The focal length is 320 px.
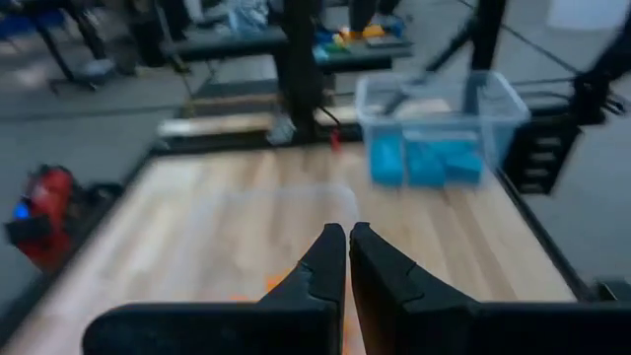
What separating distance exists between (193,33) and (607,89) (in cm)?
118.3

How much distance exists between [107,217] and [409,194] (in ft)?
1.838

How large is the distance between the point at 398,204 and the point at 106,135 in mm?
3093

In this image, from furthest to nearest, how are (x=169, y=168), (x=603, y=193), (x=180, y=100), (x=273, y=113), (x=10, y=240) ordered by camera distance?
(x=180, y=100), (x=603, y=193), (x=10, y=240), (x=273, y=113), (x=169, y=168)

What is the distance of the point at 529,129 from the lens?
0.679m

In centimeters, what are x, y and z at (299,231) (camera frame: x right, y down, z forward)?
(-3.1, 8.2, 52.2)

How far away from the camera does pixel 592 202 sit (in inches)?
63.16

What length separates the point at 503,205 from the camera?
515 millimetres

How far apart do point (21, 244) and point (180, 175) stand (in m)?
1.199

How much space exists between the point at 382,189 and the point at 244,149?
0.341m

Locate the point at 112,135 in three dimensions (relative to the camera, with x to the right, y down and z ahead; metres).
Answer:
(-1.832, -0.402, 2.822)

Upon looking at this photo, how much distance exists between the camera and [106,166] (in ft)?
7.913

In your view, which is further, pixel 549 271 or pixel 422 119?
pixel 422 119

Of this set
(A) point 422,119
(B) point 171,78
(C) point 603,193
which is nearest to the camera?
(A) point 422,119

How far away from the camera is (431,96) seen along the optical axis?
0.653 meters

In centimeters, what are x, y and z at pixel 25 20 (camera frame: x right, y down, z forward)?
(-345.0, -188.8, 373.0)

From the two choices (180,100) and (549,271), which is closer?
(549,271)

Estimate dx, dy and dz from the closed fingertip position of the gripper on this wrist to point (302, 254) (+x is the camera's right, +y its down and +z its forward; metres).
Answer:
(-0.035, 0.093, 0.373)

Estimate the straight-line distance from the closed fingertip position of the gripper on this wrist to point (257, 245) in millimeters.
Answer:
419

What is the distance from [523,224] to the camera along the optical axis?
0.479 m

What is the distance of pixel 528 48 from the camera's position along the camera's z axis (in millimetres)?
3461

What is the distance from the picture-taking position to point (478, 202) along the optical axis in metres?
0.525

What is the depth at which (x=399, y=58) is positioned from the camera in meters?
1.013

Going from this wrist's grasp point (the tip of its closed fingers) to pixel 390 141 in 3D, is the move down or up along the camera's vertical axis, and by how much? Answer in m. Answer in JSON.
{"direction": "up", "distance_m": 0.085}

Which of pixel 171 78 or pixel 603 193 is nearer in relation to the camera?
pixel 603 193

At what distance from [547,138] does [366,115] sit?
17.42 inches

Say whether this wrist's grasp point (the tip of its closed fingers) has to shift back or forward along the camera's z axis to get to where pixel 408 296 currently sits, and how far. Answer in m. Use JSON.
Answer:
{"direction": "back", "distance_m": 0.050}
